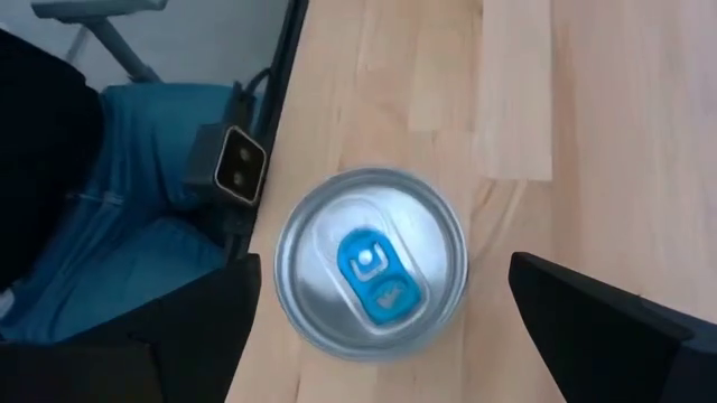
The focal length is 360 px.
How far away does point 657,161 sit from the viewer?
0.675ft

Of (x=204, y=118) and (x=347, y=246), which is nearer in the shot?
(x=347, y=246)

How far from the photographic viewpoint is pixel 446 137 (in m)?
0.25

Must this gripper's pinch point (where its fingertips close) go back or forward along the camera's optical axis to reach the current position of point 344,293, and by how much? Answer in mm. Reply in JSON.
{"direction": "back", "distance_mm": 18}

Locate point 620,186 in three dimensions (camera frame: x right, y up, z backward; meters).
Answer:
(0.152, 0.009, -0.207)

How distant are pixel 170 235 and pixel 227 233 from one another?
1.148 feet

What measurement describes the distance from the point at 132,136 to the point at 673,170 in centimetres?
64.5

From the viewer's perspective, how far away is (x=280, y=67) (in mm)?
306

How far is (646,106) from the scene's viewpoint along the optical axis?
0.22 m

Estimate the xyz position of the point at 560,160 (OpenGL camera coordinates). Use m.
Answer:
(0.125, 0.026, -0.220)

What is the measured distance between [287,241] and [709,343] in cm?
8.7

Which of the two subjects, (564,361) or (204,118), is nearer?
(564,361)

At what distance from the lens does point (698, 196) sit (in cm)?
19.4

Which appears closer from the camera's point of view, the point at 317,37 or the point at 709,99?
the point at 709,99

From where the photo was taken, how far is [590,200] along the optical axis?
8.20 inches

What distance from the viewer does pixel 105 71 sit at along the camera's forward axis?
5.229 ft

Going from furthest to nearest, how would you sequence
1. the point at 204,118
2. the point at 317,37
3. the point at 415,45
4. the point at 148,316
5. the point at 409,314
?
the point at 204,118, the point at 317,37, the point at 415,45, the point at 409,314, the point at 148,316

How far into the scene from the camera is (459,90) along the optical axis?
0.835 feet

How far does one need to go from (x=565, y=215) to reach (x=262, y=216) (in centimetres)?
19.7

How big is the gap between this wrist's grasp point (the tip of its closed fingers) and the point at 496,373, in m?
0.13

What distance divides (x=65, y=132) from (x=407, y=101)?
484mm

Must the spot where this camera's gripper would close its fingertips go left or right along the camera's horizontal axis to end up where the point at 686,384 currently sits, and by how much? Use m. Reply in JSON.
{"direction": "right", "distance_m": 0.041}

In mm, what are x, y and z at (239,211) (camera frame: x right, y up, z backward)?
(-82, -6, -257)

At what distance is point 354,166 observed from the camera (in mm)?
257

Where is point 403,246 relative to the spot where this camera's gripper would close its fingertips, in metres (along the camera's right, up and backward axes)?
(0.002, 0.007, 0.016)

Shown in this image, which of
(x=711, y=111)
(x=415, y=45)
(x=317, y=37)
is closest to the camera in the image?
(x=711, y=111)

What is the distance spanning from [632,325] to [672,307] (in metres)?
0.16
